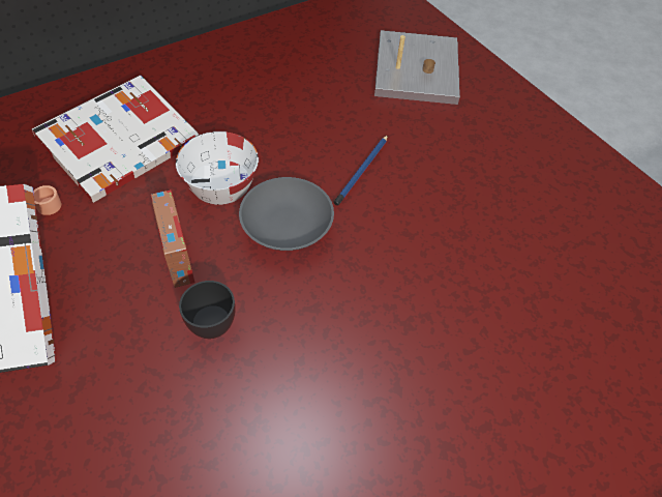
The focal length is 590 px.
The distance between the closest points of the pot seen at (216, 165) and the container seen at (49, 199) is 14.9 cm.
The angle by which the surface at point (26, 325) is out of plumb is 55°.
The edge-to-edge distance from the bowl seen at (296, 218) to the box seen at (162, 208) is 6.8 cm.
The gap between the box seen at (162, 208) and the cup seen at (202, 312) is 3.0 cm.
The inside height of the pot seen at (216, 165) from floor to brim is 3.9 cm.
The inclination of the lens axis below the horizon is 54°.
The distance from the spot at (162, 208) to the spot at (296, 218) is 16.5 cm.
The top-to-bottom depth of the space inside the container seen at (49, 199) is 1.8 cm.
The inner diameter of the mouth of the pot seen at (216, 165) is 9.9 cm.
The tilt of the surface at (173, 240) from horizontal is 0°.
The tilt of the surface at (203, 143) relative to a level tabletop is 75°.
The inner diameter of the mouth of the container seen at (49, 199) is 2.4 cm.
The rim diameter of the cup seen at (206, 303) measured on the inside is 5.3 cm.
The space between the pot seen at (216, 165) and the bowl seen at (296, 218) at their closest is 0.8 cm.
